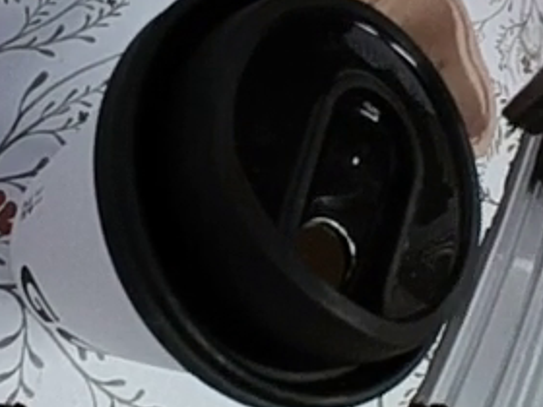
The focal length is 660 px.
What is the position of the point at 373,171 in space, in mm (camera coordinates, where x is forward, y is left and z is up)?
(126, -19, 6)

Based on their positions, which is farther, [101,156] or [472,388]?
[472,388]

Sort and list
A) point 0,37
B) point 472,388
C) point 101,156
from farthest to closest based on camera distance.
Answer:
point 472,388, point 0,37, point 101,156

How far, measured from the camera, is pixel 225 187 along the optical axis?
98mm

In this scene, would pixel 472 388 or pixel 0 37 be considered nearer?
pixel 0 37

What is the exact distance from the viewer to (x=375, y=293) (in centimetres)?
11.5

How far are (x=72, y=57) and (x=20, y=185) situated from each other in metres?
0.05

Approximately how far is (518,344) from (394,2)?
0.20m

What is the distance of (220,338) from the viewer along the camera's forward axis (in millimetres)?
107

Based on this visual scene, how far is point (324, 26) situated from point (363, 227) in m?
0.04

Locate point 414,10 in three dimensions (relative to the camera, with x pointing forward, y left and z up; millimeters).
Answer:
(313, -72, 94)

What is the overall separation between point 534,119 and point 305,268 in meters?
0.06

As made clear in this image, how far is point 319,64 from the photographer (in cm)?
12.1

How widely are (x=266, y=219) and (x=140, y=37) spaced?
4.0cm

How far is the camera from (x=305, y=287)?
0.10 meters

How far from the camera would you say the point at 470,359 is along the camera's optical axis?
0.32m

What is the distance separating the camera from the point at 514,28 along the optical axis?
0.44 metres

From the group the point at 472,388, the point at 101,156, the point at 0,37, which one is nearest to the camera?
the point at 101,156

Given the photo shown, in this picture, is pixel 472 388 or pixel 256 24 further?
pixel 472 388

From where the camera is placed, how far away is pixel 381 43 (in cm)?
13.1

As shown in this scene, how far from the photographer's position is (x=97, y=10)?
230mm

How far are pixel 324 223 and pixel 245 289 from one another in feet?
0.07

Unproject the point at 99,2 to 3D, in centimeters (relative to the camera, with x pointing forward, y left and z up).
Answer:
(23.1, 6.4, 7.4)
